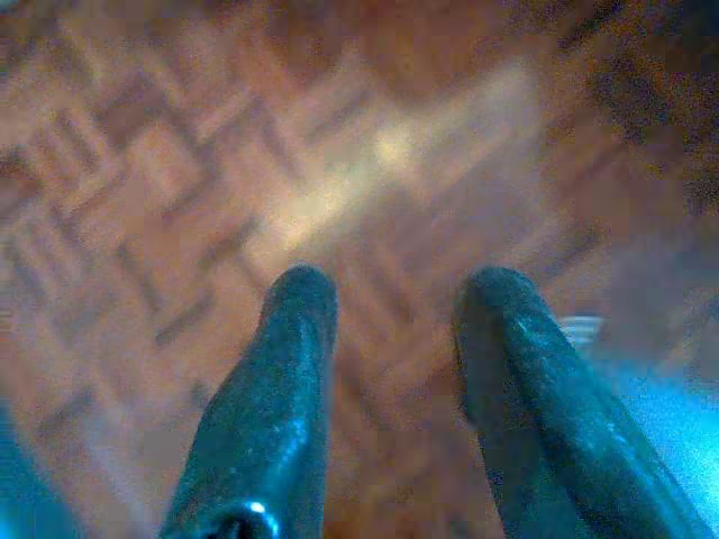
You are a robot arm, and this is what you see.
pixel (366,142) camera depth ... 66.5 cm
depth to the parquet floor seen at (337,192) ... 66.6 cm
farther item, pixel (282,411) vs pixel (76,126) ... pixel (76,126)
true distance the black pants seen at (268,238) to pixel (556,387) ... not in view
